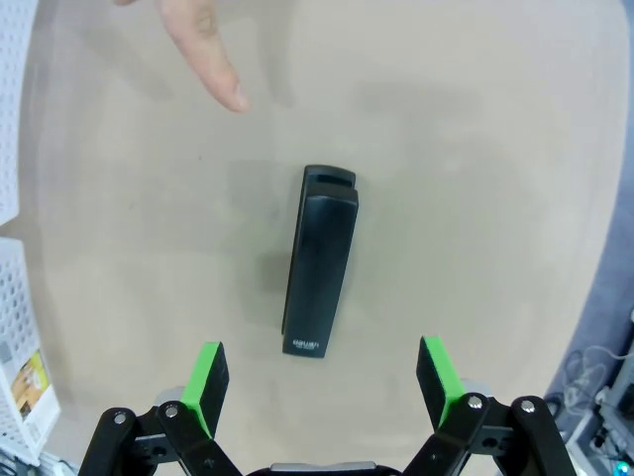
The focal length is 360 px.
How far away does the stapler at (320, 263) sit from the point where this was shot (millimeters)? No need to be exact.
Approximately 189 millimeters
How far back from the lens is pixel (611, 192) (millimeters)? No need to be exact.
Approximately 231 millimeters
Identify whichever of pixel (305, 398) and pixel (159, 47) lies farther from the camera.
Pixel (305, 398)
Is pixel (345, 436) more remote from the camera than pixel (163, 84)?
Yep
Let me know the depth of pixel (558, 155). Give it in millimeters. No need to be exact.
Approximately 222 millimeters
